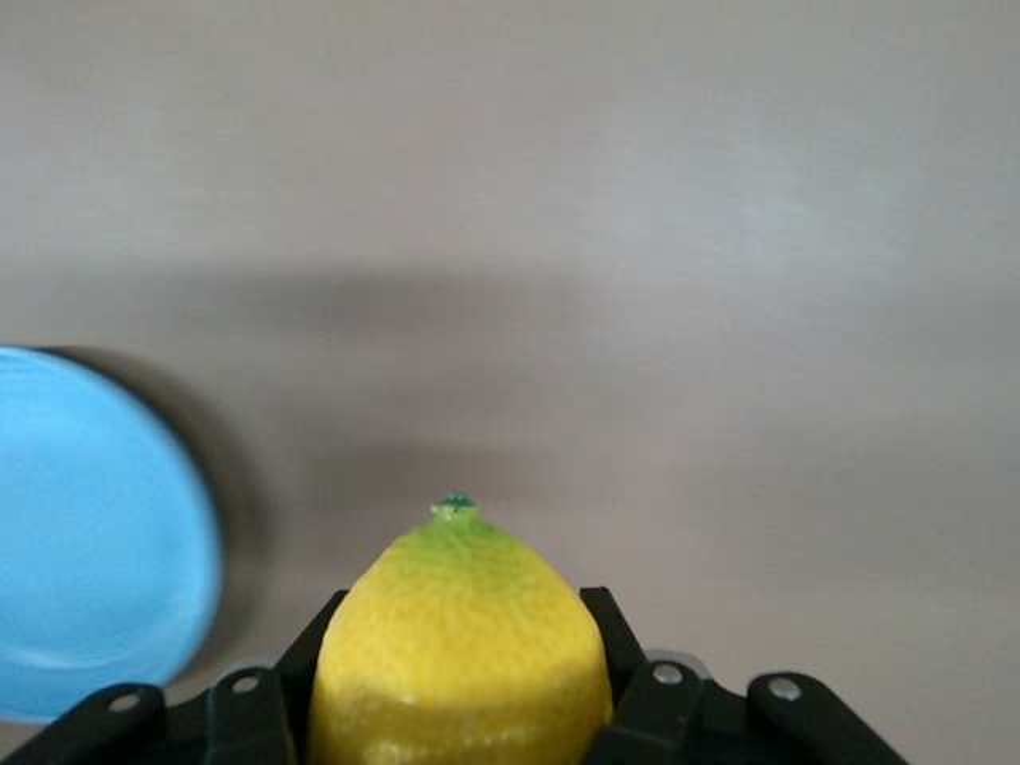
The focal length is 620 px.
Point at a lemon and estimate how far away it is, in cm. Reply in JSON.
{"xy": [462, 654], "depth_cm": 10.0}
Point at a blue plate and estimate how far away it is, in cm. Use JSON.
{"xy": [112, 558], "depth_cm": 31.7}
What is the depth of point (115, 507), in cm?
31.2
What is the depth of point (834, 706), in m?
0.102
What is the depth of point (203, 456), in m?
0.317
